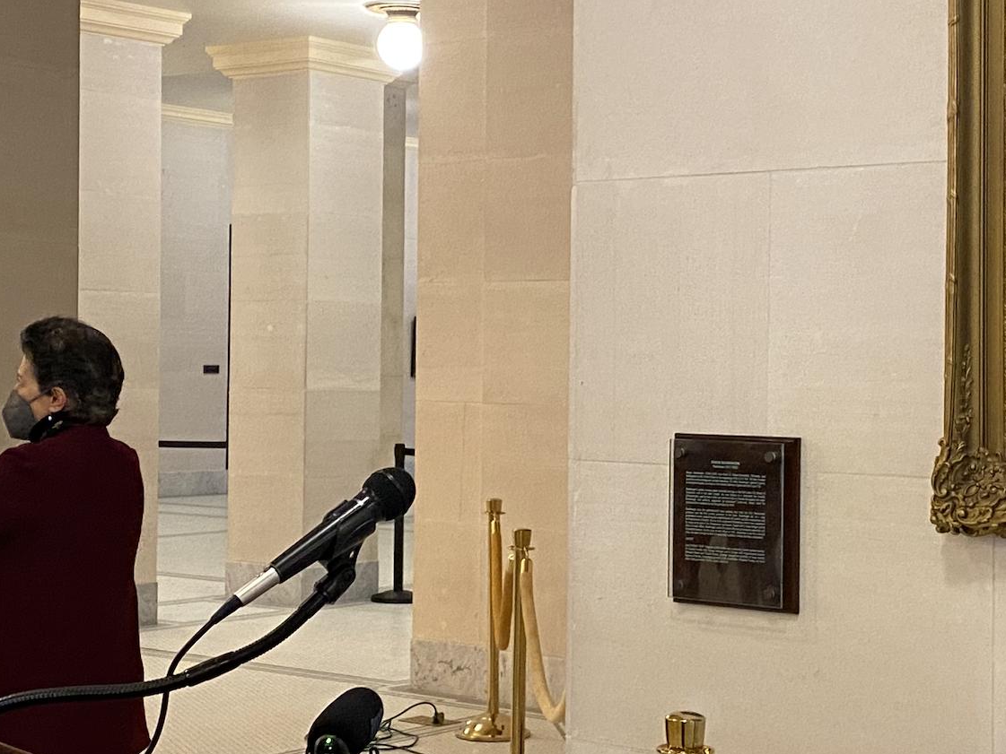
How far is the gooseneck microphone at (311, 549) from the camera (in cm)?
256.6
